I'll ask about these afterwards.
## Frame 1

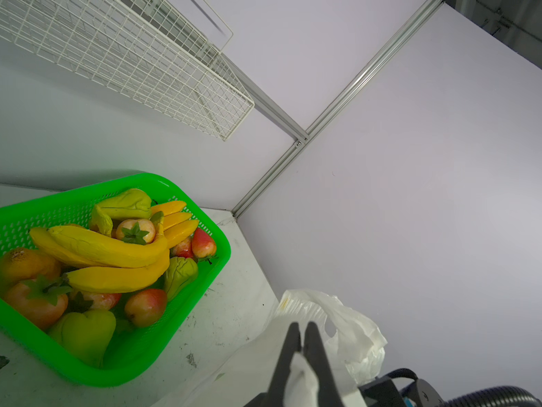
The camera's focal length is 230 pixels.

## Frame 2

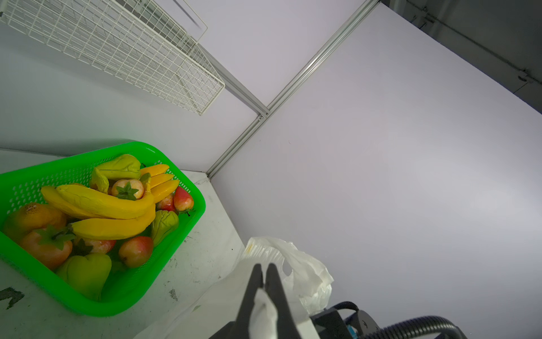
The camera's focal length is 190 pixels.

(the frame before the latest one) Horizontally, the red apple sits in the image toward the left.
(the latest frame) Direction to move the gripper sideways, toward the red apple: left.
